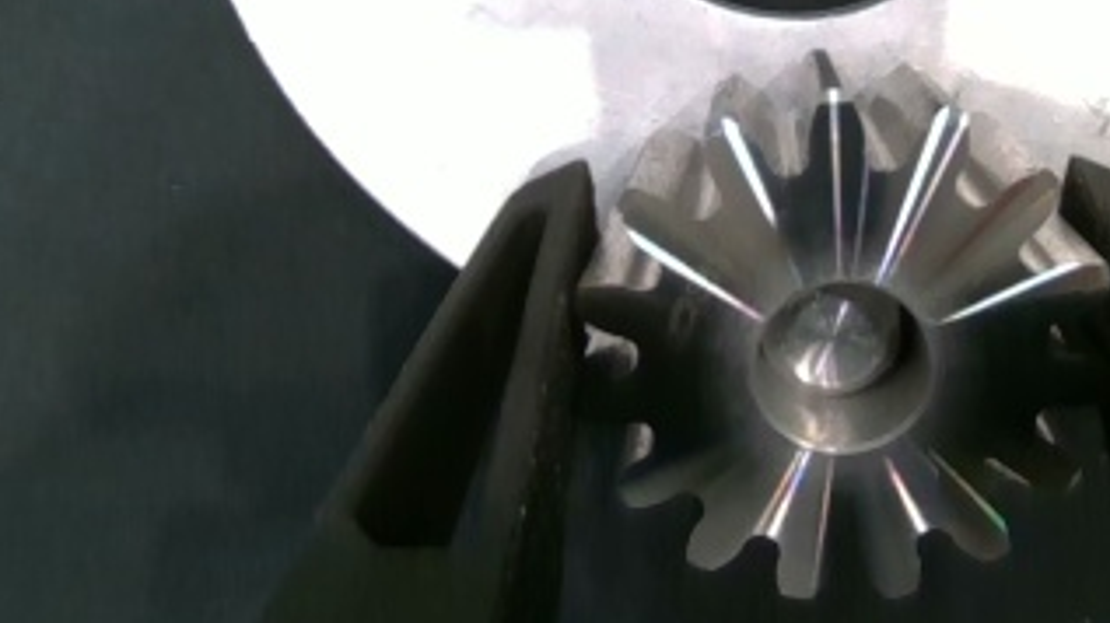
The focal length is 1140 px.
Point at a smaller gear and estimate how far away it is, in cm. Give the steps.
Pixel: (849, 281)
Edge pixels: (586, 279), (1088, 379)
Span in pixels = √((1088 − 586)² + (379 − 279)²) = 512 px
Real span ≈ 4.7 cm
Depth = focal length × real span ÷ span in pixels = 1140 × 4.7 ÷ 512 = 10.5 cm
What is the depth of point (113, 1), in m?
0.14
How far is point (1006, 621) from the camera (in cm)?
15.9
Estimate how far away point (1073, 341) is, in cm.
10.6
